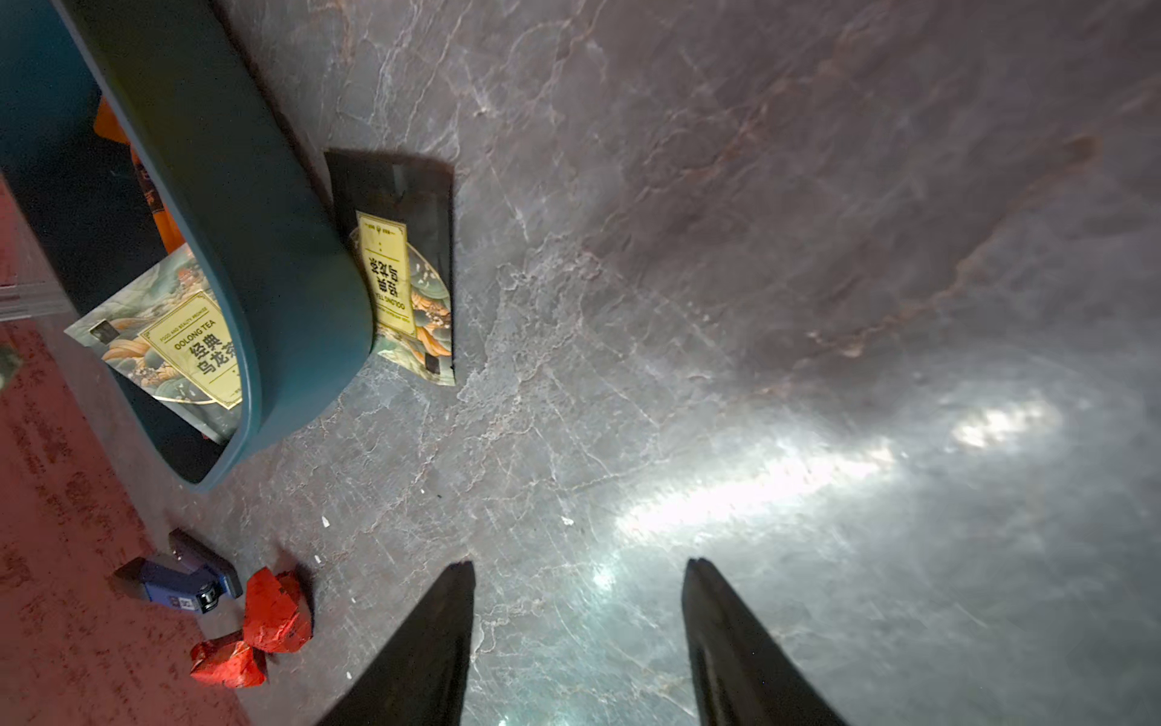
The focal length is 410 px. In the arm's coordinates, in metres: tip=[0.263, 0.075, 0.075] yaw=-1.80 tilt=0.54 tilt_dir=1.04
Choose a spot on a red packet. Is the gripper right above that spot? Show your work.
Red packet: pixel (276, 626)
Spot straight below the gripper: (665, 452)
Offset right in the image ≈ -0.278 m
Offset up in the image ≈ -0.203 m
Image right, in the arm's axes = (cos(yaw), sin(yaw)) = (cos(-1.80), sin(-1.80)) = (-0.227, -0.974)
Image up, in the arm's axes = (-sin(yaw), cos(yaw)) = (0.974, -0.227)
Move = offset right × image right + offset up × image up = -0.278 × (-0.227, -0.974) + (-0.203) × (0.974, -0.227) = (-0.135, 0.317) m
Goal = tip + move = (0.263, 0.075) + (-0.135, 0.317) = (0.128, 0.392) m
Distance to move = √((-0.135)² + 0.317²) = 0.345 m
Lined up (within 0.02 m)? 0.345 ≥ 0.02, so no
